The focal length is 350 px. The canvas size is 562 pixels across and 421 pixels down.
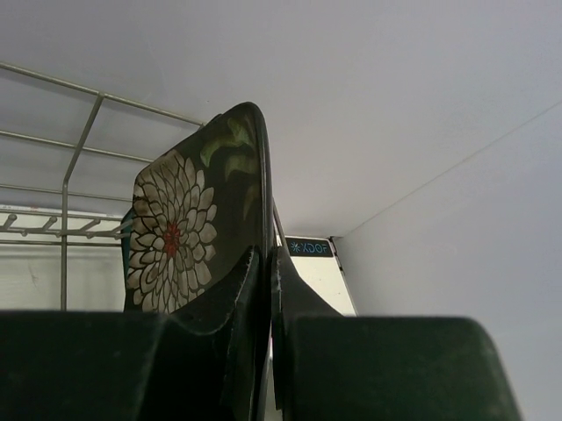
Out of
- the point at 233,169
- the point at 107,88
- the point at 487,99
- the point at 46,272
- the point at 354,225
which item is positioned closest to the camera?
the point at 233,169

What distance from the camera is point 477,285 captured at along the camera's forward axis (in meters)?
0.493

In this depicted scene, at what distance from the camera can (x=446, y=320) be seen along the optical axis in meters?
0.034

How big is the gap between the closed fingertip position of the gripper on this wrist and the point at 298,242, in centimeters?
43.3

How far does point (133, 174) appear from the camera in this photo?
0.353 meters

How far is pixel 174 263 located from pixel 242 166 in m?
0.094

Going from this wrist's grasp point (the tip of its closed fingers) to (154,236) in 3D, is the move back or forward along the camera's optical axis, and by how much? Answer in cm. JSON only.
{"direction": "forward", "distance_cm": 9.4}

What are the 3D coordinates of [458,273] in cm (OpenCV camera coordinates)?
(26.7, 8.6, 51.3)

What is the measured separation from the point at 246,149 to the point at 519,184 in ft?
1.510

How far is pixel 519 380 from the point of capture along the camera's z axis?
1.467 feet

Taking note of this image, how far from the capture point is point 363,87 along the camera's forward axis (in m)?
0.331

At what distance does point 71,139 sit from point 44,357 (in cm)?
31.6

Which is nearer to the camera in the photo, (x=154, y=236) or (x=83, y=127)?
(x=154, y=236)

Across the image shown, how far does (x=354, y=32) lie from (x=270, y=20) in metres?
0.072

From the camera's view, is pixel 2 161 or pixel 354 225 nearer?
pixel 2 161

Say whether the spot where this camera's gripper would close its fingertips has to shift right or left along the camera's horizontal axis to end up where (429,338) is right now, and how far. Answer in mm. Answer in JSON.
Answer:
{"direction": "right", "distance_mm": 20}

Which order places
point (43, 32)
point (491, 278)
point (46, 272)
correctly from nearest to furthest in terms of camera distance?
point (43, 32) < point (46, 272) < point (491, 278)

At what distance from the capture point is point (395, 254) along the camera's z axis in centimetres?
59.0

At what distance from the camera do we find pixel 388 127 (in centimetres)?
39.9

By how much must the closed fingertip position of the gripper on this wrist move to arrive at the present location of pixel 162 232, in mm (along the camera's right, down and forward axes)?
(-74, -5, 84)

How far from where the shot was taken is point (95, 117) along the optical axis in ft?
0.915

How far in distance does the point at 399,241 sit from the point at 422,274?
6.6cm

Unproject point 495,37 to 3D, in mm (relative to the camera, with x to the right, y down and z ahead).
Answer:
(200, -167, 318)

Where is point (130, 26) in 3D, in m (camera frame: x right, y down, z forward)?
(-0.099, -0.124, 0.223)

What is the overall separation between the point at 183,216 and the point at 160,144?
0.148m

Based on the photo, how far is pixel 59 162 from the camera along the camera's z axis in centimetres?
31.1

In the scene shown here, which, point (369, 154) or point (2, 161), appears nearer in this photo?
point (2, 161)
